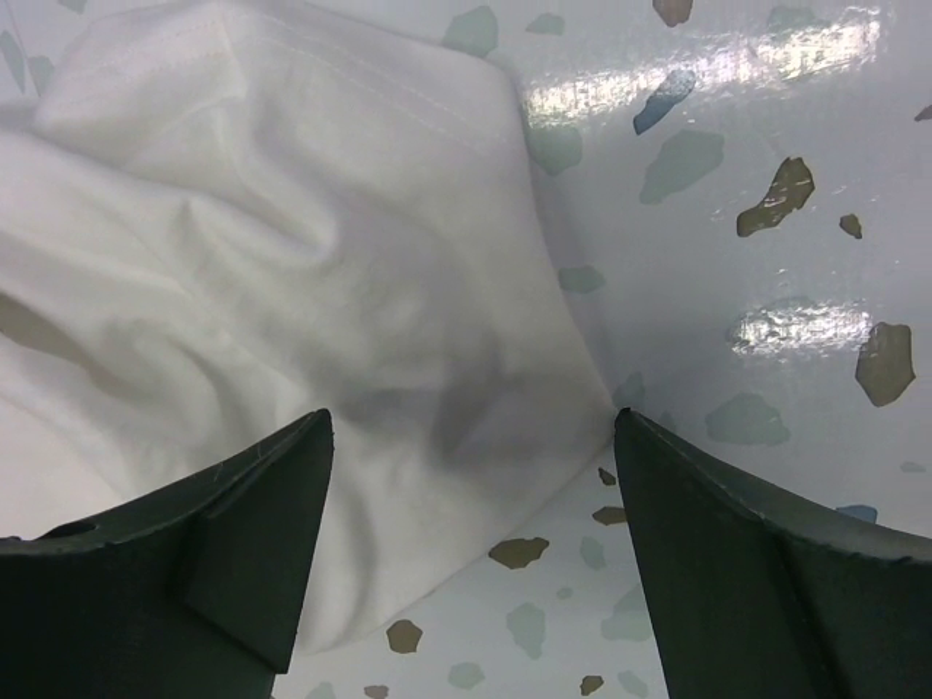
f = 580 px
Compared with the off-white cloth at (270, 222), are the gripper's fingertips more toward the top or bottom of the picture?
The gripper's fingertips are nearer the bottom of the picture than the off-white cloth at (270, 222).
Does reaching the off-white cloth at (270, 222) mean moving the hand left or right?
Left, judging by the image.
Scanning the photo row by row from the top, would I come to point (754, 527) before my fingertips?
No.
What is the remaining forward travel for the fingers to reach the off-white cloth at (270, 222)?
Something like 3.0 centimeters.
